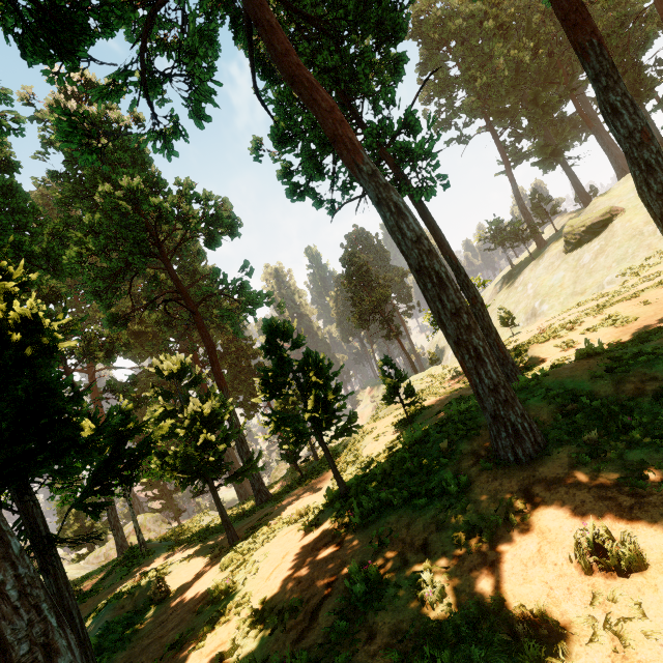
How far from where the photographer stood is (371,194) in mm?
7426

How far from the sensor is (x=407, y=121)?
13.1 meters

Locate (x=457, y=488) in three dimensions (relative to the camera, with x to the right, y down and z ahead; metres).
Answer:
(2.64, 3.30, 6.96)

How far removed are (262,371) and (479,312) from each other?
9488mm

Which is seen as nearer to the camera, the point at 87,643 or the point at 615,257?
the point at 87,643

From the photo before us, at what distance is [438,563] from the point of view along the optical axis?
5809mm

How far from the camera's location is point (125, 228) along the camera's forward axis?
18938 mm

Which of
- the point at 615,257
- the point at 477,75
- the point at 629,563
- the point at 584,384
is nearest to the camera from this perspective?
the point at 629,563

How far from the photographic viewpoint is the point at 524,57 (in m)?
50.7

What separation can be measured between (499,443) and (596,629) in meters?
3.74

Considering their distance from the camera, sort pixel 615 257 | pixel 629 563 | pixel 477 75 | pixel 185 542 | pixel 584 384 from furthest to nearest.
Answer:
pixel 477 75, pixel 615 257, pixel 185 542, pixel 584 384, pixel 629 563

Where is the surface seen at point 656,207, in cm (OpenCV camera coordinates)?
(866, -330, 884)

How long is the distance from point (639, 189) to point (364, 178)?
7.84m

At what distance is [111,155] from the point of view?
18.1 meters

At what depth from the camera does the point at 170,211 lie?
1748cm

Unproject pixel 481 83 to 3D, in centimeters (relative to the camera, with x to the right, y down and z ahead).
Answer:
(2272, -3766, 5031)

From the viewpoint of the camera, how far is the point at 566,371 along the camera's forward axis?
9258mm

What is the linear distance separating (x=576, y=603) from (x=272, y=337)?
8.85 meters

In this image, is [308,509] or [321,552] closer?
[321,552]

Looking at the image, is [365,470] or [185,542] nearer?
[365,470]

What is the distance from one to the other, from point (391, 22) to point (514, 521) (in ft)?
52.3

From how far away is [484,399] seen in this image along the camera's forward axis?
721 centimetres

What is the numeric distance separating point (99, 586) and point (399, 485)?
17.0 m
